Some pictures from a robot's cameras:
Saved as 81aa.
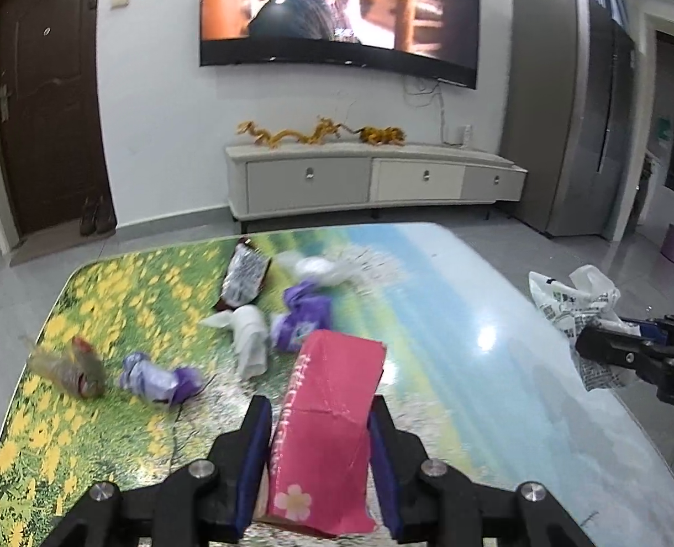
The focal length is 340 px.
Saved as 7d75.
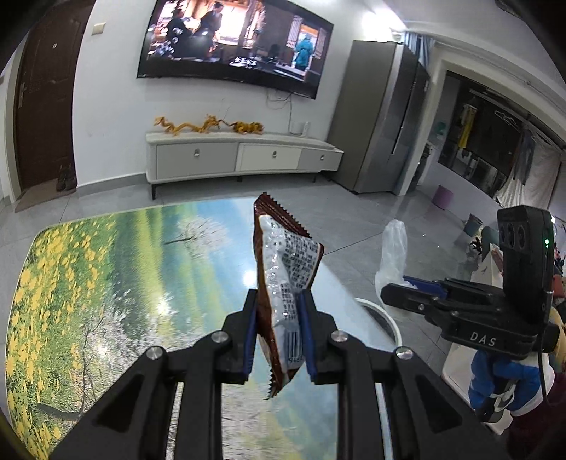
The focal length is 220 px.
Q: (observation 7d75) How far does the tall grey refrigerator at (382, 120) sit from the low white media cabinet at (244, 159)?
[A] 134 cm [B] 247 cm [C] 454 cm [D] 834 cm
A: [A]
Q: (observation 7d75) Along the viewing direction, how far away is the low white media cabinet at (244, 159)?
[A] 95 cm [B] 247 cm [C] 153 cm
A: [C]
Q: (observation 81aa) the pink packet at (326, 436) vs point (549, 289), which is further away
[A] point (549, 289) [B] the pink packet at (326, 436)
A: [A]
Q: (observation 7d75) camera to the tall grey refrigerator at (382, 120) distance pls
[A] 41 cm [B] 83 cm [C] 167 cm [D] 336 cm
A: [C]
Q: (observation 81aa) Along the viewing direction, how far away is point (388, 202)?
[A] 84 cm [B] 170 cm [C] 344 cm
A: [B]
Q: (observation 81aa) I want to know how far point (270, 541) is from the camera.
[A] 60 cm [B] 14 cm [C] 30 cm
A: [B]
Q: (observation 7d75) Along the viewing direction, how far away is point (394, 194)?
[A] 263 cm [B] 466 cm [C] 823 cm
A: [A]
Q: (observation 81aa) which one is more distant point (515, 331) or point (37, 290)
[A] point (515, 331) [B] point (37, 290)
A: [B]
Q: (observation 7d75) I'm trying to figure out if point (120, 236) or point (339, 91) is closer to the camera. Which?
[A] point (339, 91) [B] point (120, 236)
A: [B]
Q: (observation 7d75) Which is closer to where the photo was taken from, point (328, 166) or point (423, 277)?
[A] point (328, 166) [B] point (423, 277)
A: [B]
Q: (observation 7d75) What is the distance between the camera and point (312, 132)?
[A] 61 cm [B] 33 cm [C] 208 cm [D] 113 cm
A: [C]
